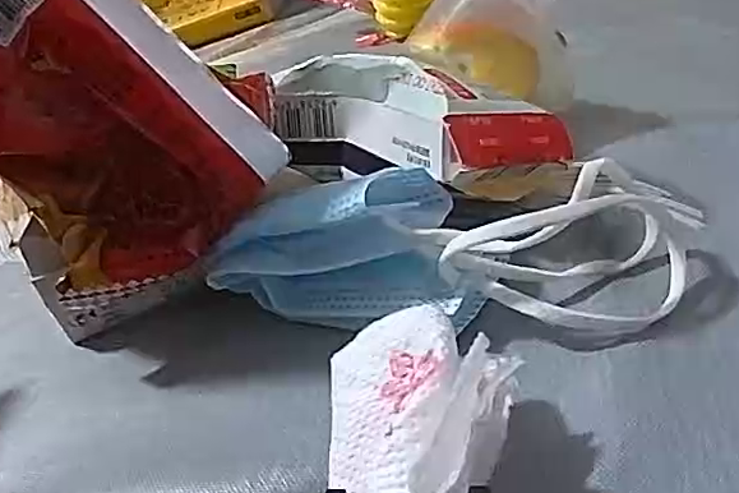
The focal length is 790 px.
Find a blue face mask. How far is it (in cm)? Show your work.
Pixel: (342, 253)
Edges: (227, 235), (684, 251)
Span in the image = √((684 - 227)² + (251 - 235)²) = 457 px
Real span ≈ 11.2 cm
Depth = focal length · real span / span in the image = 790 · 11.2 / 457 = 19.4 cm
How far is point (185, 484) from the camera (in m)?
0.17
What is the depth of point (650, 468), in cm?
13.5
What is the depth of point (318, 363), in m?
0.19
